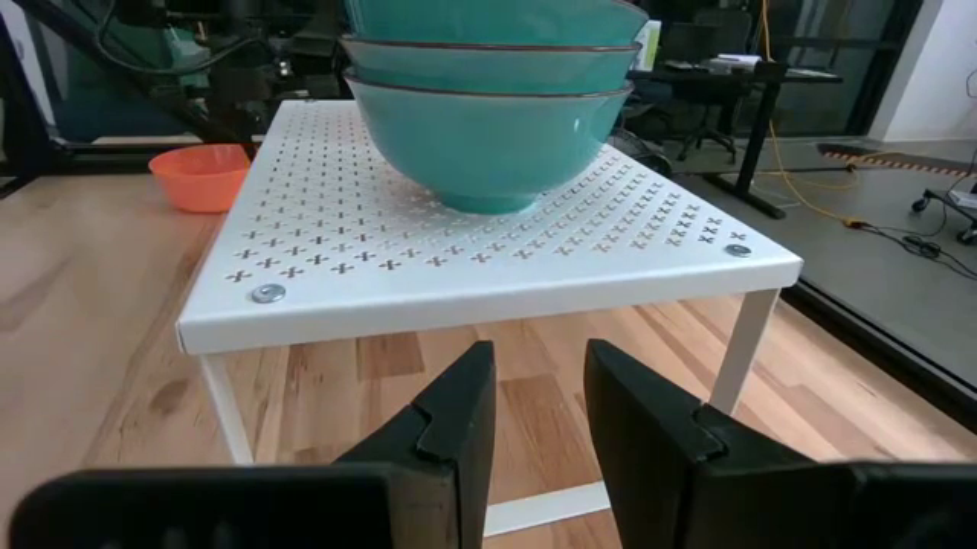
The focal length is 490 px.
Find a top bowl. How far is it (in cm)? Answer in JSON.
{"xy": [463, 22], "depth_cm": 15.2}
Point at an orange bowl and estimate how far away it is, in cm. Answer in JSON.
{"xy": [208, 189], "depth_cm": 51.6}
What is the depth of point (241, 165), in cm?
58.8
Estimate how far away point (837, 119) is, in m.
3.870
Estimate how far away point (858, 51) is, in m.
3.638
